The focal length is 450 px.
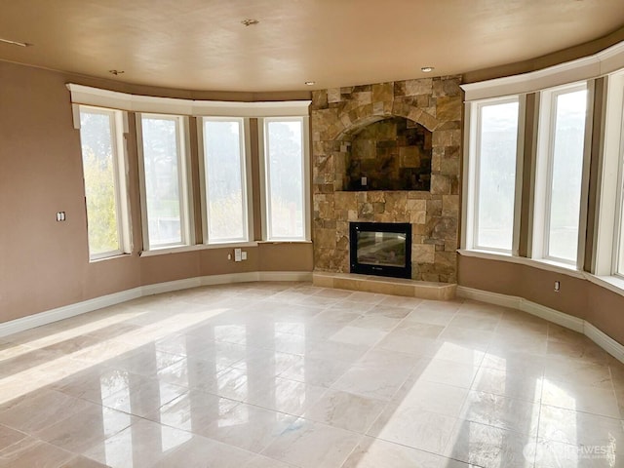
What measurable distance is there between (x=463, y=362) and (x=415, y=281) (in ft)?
7.61

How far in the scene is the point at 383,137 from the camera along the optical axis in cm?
667

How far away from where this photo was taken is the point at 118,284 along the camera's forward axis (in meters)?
5.85

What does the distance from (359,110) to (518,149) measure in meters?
2.19

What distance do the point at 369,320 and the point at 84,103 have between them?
163 inches

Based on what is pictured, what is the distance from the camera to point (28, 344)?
441cm

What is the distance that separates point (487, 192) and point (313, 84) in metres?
2.67

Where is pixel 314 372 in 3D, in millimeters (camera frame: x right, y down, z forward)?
(20, 1142, 3689)

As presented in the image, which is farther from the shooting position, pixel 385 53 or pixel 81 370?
pixel 385 53

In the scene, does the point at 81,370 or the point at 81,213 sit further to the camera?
the point at 81,213

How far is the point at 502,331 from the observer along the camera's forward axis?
4613mm

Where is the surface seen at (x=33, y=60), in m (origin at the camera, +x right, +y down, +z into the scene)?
(-2.82, -1.75, 4.54)

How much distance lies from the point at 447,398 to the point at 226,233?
438 cm

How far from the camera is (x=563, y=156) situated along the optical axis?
4719mm

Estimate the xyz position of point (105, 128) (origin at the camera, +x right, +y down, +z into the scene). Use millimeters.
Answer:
(-2610, -1339, 5680)

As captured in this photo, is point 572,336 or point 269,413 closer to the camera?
point 269,413

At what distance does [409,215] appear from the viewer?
6121mm

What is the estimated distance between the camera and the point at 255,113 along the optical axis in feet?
21.6

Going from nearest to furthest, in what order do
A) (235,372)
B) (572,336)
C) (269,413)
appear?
(269,413), (235,372), (572,336)

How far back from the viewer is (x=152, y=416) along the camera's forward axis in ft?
9.96

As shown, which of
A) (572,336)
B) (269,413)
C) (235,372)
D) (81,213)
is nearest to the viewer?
(269,413)

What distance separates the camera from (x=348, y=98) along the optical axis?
636cm

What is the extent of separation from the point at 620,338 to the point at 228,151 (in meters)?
5.23
